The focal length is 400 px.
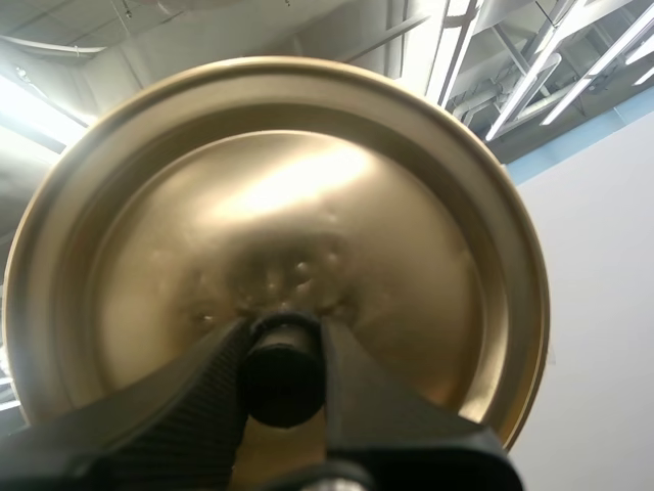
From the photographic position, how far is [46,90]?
1.502 m

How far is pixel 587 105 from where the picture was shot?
4.573 m

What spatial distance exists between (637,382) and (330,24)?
1726mm

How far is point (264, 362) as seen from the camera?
4.17 inches

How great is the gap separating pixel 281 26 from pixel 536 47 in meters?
2.648

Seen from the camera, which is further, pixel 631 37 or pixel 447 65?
pixel 631 37

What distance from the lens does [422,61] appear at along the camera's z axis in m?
2.297

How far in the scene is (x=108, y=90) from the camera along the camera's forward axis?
5.184 ft

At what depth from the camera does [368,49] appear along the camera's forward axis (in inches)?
77.62

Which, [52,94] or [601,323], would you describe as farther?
[52,94]

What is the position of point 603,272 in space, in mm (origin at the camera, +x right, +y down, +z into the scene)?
(330, 34, 482)

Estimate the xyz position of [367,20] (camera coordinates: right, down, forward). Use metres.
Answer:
(0.151, -1.021, 1.802)

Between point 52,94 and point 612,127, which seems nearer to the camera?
point 52,94

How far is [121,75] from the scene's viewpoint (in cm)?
157.2

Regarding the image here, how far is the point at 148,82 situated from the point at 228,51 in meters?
0.349

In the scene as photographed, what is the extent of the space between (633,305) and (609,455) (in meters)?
0.177

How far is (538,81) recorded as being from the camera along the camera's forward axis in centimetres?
366.3
